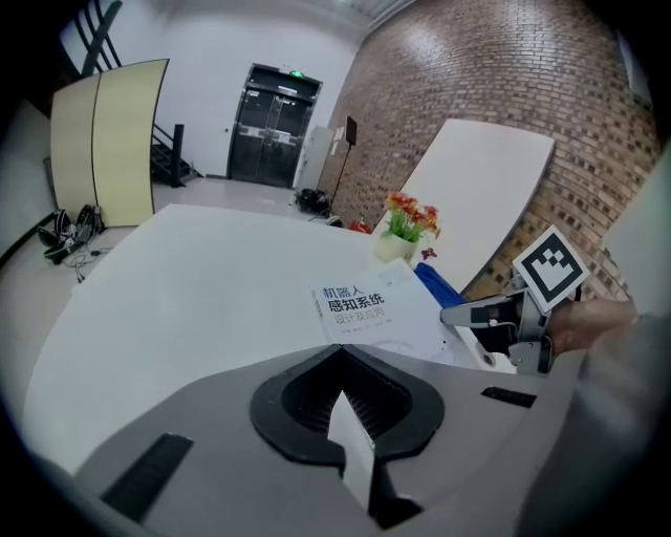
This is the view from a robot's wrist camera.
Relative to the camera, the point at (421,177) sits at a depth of 1.07 metres.
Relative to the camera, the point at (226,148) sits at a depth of 3.12 metres.
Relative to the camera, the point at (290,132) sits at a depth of 3.56 metres.
